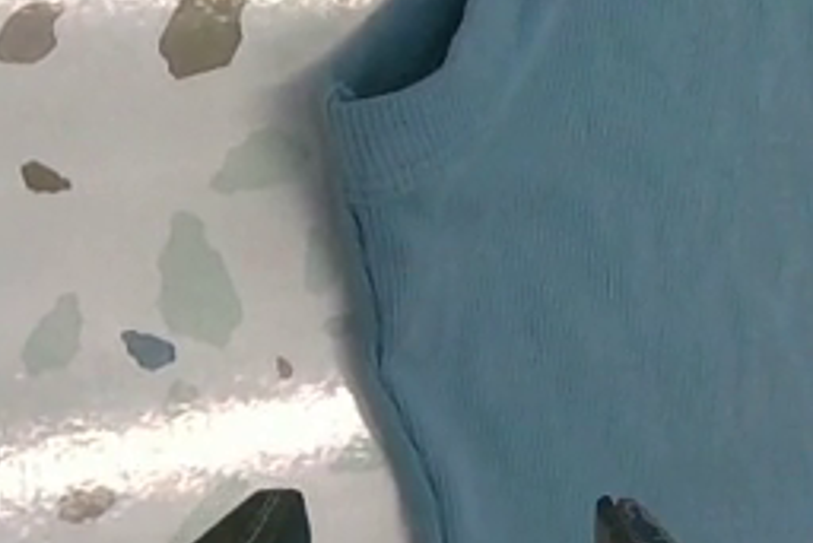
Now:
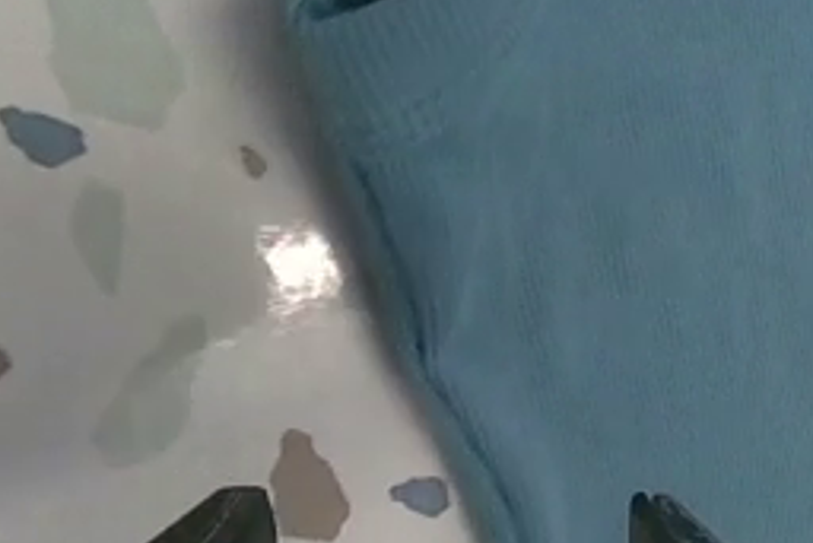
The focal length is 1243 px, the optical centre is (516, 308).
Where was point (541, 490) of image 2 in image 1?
out of view
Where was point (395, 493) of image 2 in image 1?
out of view
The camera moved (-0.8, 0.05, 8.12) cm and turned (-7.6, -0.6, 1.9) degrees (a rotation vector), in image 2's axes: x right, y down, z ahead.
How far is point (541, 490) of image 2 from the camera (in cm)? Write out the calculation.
In image 1: out of view, so can't triangulate
Depth ≈ 21.9 cm
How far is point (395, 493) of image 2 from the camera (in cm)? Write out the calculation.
In image 1: out of view, so can't triangulate
Depth ≈ 20.2 cm
